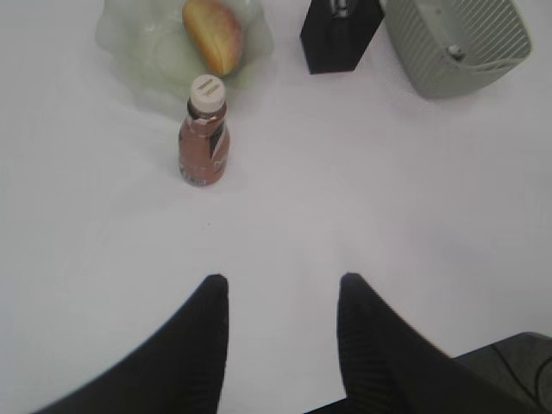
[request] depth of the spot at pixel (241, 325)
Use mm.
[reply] Around 473mm.
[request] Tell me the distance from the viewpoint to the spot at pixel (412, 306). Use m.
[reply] Close to 0.519m.
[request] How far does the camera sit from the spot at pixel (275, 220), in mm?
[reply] Looks like 527mm.
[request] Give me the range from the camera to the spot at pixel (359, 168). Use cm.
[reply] Approximately 57.7cm.
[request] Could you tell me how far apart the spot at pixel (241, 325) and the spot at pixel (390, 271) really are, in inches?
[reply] About 7.7in apart.
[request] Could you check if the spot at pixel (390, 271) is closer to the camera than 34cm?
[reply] No
